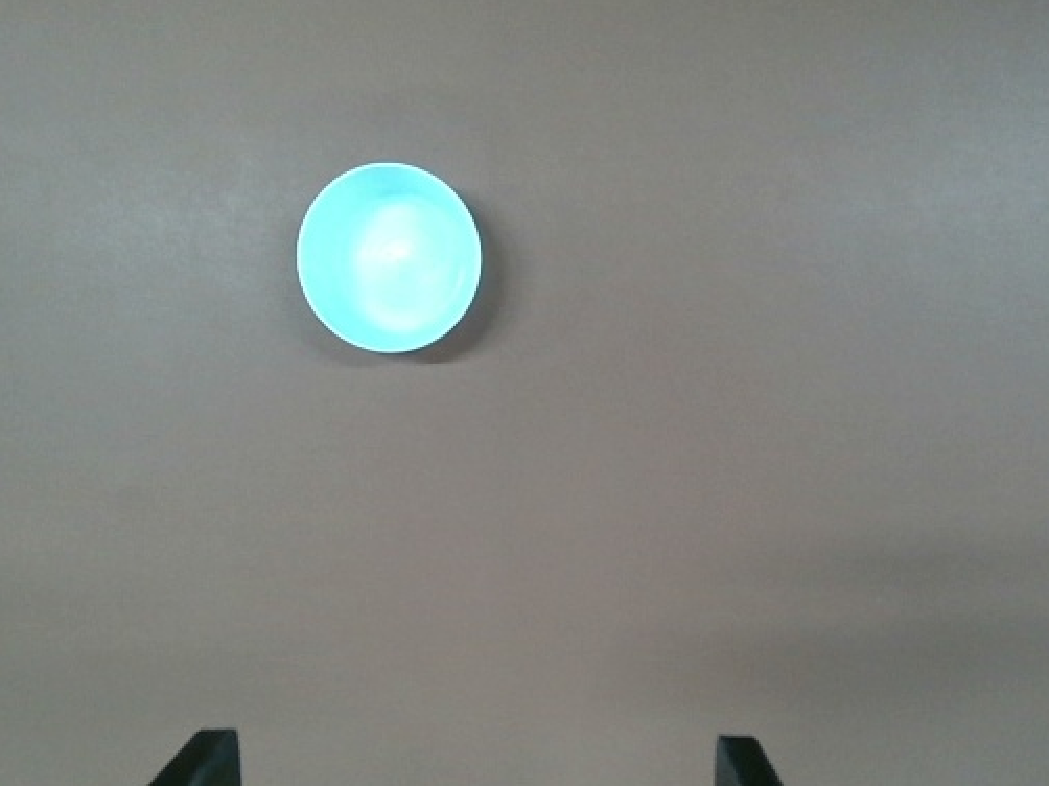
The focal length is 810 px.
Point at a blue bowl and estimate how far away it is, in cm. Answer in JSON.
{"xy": [389, 258], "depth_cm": 55.4}
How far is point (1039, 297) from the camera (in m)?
0.545
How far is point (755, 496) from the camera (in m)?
0.571
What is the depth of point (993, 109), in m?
0.530
